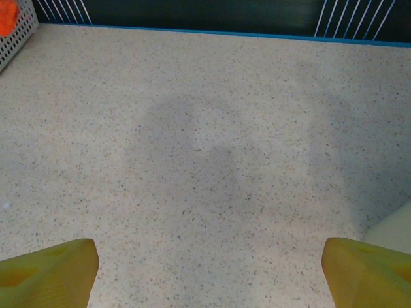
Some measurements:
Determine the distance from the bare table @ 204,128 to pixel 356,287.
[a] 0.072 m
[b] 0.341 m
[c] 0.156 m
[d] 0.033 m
[b]

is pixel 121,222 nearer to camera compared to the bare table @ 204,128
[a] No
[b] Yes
[b]

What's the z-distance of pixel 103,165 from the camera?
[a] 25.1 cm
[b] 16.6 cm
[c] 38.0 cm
[c]

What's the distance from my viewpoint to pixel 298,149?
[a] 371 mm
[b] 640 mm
[a]

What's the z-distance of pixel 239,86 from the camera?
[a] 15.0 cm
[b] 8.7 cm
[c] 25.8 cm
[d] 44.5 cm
[d]

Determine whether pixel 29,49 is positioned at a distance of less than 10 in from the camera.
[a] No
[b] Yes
[a]

